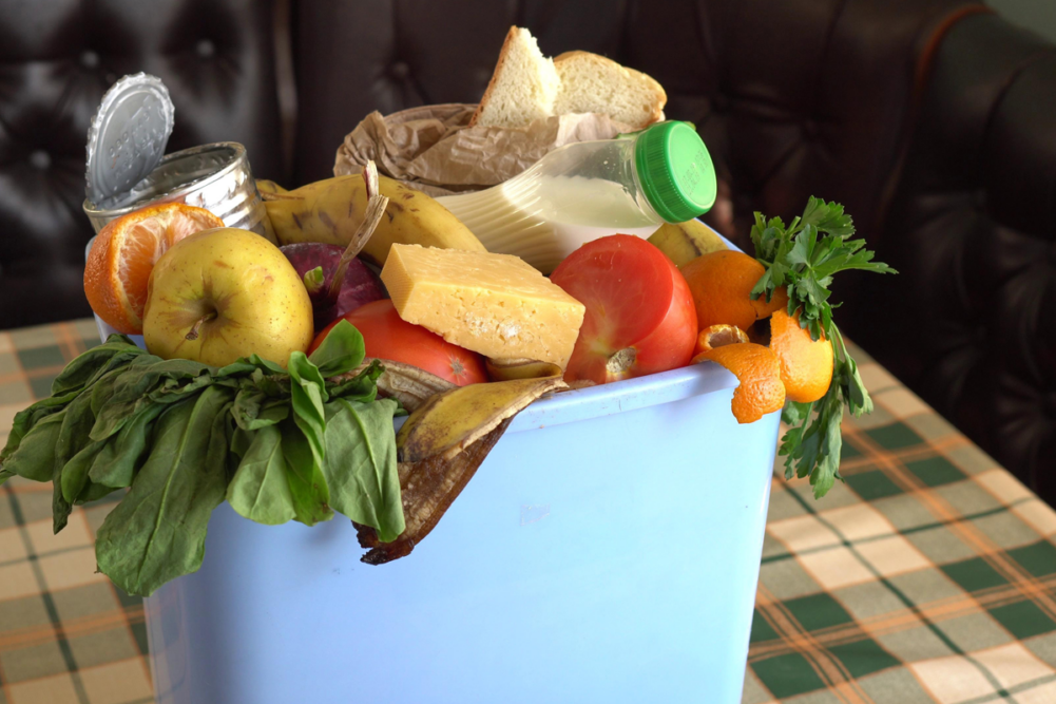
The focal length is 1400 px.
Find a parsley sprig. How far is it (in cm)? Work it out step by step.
Location: (810, 295)
Endpoints: (810, 200), (825, 494)
Size in pixels = √((825 − 810)² + (494 − 200)²) = 294 px
True size ≈ 12.8 cm
Depth = focal length × true size ÷ size in pixels = 1400 × 12.8 ÷ 294 = 61.0 cm
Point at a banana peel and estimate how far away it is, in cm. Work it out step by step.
Location: (348, 210)
Endpoints: (264, 204), (479, 240)
Size in pixels = √((479 − 264)² + (240 − 204)²) = 218 px
True size ≈ 10.2 cm
Depth = focal length × true size ÷ size in pixels = 1400 × 10.2 ÷ 218 = 65.5 cm
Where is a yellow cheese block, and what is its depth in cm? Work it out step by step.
Location: (482, 301)
Endpoints: (381, 269), (578, 335)
Size in pixels = √((578 − 381)² + (335 − 269)²) = 208 px
True size ≈ 8.2 cm
Depth = focal length × true size ÷ size in pixels = 1400 × 8.2 ÷ 208 = 55.2 cm
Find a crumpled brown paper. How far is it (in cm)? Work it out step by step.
Location: (460, 146)
Endpoints: (338, 154), (632, 129)
Size in pixels = √((632 − 338)² + (154 − 129)²) = 295 px
True size ≈ 15.6 cm
Depth = focal length × true size ÷ size in pixels = 1400 × 15.6 ÷ 295 = 74.0 cm
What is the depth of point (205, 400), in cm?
51.7
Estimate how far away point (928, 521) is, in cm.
81.3
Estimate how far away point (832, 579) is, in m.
0.775
